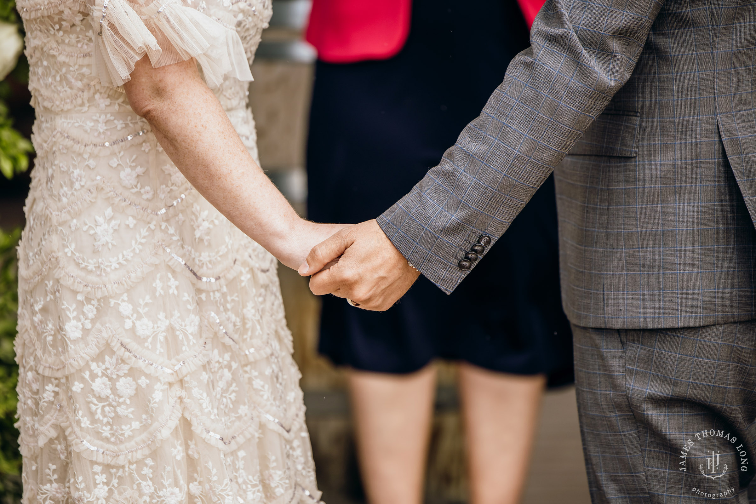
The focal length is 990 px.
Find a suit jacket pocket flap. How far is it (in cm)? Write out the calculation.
Location: (610, 136)
Edges: (567, 152), (639, 125)
Size in the image = √((639 - 567)² + (152 - 125)²) = 77 px
Real size ≈ 8.5 cm
Depth = focal length · real size / size in the image = 990 · 8.5 / 77 = 109.3 cm
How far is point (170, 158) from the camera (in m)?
1.054
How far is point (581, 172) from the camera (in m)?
1.120
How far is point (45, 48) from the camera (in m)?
1.036
